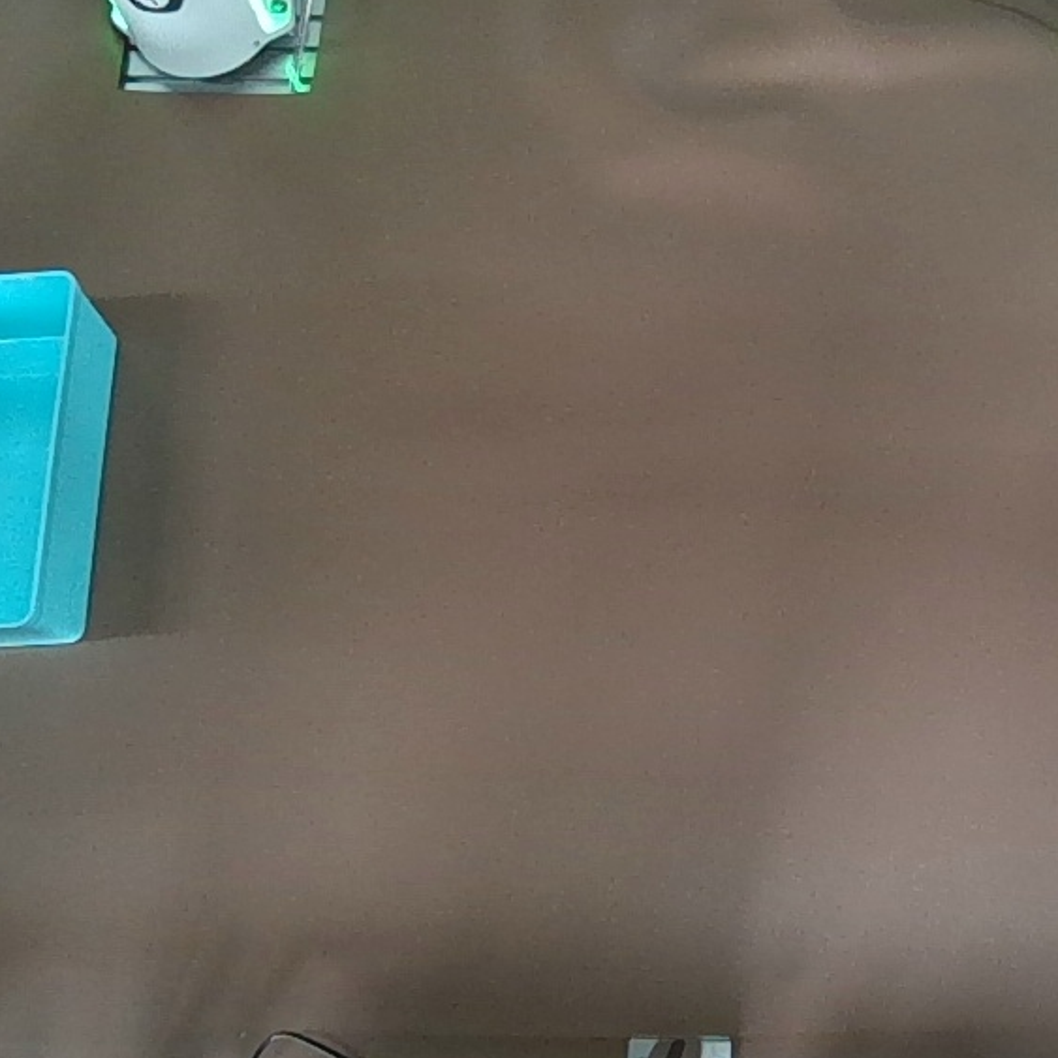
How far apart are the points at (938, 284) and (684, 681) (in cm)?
45.6
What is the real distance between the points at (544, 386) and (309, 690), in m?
0.344
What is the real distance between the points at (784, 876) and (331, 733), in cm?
39.9
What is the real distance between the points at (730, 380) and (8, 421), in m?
0.669
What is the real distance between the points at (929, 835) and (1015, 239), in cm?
57.5
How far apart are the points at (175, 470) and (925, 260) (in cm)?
73.0
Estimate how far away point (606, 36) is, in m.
1.252
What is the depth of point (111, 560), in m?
1.089
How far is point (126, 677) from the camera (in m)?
1.057
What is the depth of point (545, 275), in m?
1.180
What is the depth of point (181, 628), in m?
1.071
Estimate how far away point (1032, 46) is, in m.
1.258
